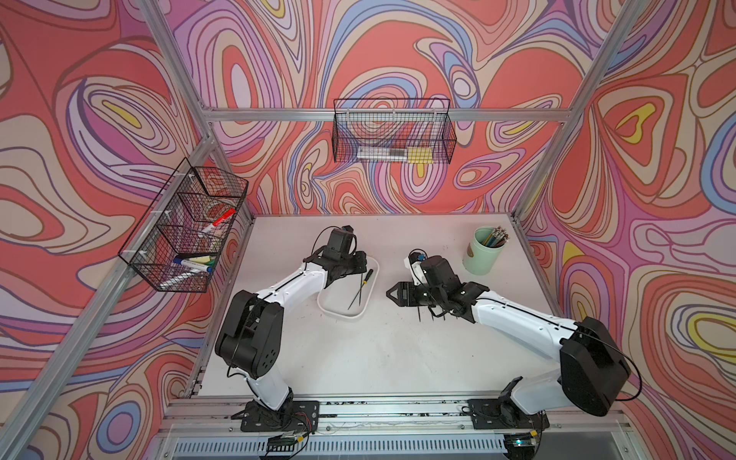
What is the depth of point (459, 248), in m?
1.124
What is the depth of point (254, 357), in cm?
46.3
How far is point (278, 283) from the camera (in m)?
0.558
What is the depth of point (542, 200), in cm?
110.0
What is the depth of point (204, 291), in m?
0.693
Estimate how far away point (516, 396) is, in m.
0.635
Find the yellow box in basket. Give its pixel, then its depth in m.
(414, 152), 0.927 m
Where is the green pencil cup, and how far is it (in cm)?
(479, 258), 98.9 cm
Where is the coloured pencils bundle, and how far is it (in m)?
(497, 237), 0.917 m
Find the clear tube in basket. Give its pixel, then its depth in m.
(396, 154), 0.835 m
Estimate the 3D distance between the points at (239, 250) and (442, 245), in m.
0.836
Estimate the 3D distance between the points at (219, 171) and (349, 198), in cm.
51.3
